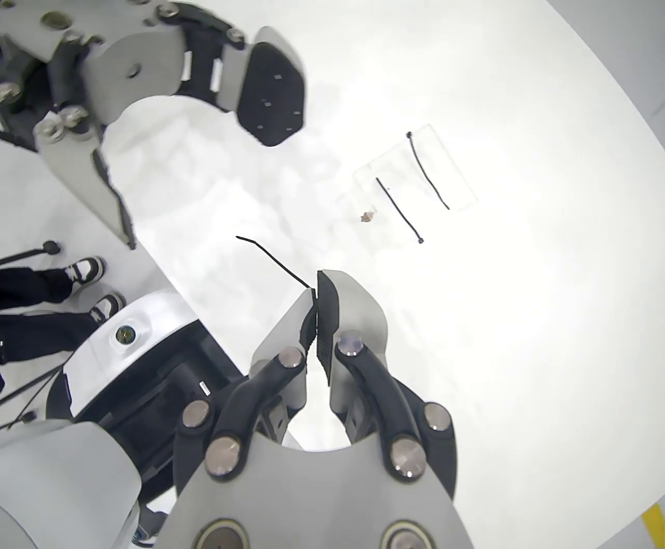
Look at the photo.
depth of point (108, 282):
40 inches
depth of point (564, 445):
11 inches
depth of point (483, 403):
11 inches
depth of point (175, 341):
25 inches
